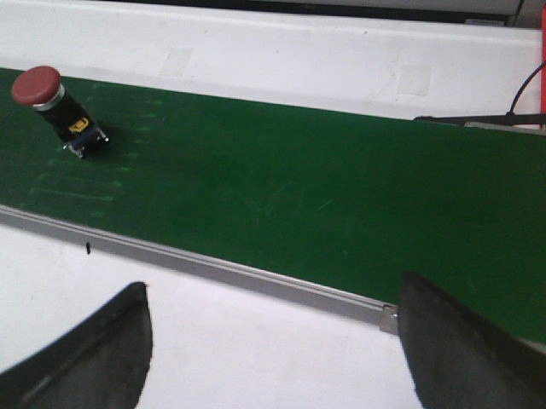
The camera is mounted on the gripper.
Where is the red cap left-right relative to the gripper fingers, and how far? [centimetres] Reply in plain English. It comes to 18.3 centimetres to the left.
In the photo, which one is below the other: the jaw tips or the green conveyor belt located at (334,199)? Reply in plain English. In the photo, the jaw tips are below the green conveyor belt located at (334,199).
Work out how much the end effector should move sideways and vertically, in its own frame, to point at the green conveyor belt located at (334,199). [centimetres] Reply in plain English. It's 4.3 centimetres to the right and 4.2 centimetres down in the gripper's frame.
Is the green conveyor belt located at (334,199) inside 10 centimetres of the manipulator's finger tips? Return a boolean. false
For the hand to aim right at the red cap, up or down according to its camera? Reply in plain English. The gripper should go up.
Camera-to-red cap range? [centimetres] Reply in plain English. Approximately 32.4 centimetres.
